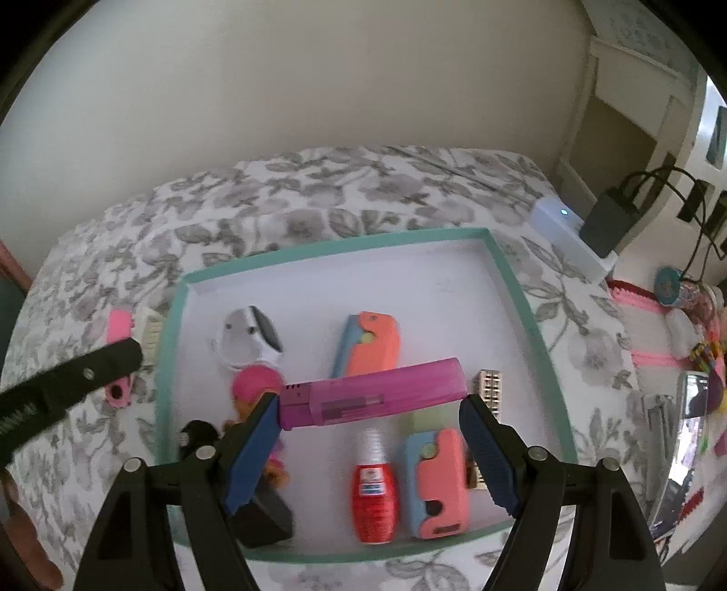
Let me know the depth of the spot at pixel (385, 497).
[A] 24.7 cm
[B] 73.5 cm
[C] 42.6 cm
[D] 14.3 cm
D

Does the spot at pixel (466, 155) fall at a range of less than 72 cm from the camera?
[A] No
[B] Yes
B

Check: the spot at pixel (230, 541) nearer than 10 cm to camera?
[A] Yes
[B] No
A

What is the distance between the spot at pixel (570, 457) and the spot at pixel (466, 155), measured point to point?
[A] 41.2 cm
[B] 20.9 cm
A

Of the spot at pixel (350, 204) and the spot at pixel (570, 457), which is a longer way from the camera?
[A] the spot at pixel (350, 204)
[B] the spot at pixel (570, 457)
A

Estimate the camera's range to the spot at pixel (221, 242).
[A] 51.0 cm
[B] 28.6 cm
B

